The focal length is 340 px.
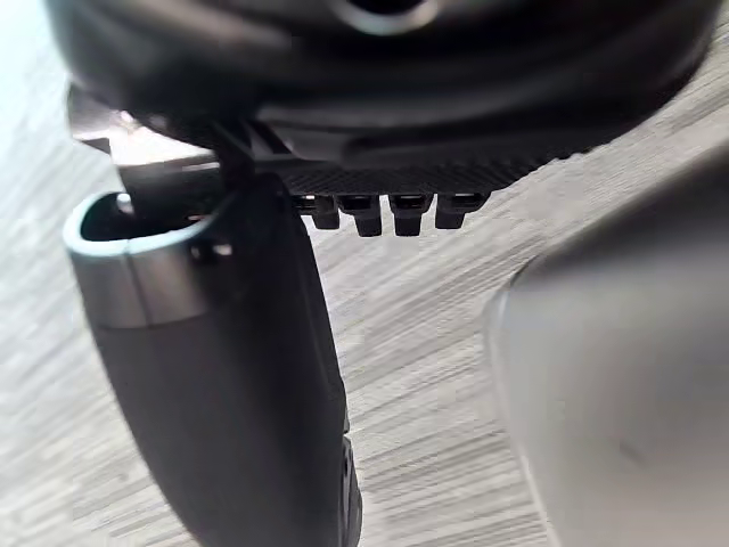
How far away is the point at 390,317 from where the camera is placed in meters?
0.69

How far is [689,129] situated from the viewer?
0.52 metres

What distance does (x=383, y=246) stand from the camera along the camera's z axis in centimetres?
72.1

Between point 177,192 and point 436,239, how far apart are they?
0.65 m

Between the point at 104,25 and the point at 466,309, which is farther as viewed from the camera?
the point at 466,309

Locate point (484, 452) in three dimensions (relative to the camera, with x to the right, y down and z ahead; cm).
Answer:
(19.1, 30.1, 59.6)

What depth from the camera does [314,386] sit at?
0.197 ft

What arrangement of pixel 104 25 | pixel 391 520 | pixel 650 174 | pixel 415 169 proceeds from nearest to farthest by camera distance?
pixel 104 25 < pixel 415 169 < pixel 650 174 < pixel 391 520

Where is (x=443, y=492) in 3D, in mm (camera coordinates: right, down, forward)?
(124, 381, 615)

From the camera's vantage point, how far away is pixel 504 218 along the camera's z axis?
2.061 ft

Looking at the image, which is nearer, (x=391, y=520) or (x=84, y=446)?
(x=391, y=520)

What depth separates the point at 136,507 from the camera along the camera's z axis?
3.028ft

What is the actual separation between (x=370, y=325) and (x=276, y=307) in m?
0.67

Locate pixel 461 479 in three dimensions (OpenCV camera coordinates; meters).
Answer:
(0.154, 0.352, 0.606)

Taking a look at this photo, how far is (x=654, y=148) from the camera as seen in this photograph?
541mm

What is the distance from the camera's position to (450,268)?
65.8cm

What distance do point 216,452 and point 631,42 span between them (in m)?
0.08

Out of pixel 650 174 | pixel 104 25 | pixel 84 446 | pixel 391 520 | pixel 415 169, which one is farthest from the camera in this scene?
pixel 84 446

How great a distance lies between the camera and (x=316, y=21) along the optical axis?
0.04m

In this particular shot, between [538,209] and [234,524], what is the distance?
0.65m

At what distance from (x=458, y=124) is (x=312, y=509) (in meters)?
0.07

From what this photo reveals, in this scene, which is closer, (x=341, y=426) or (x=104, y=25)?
(x=104, y=25)

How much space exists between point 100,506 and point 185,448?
1.38 meters
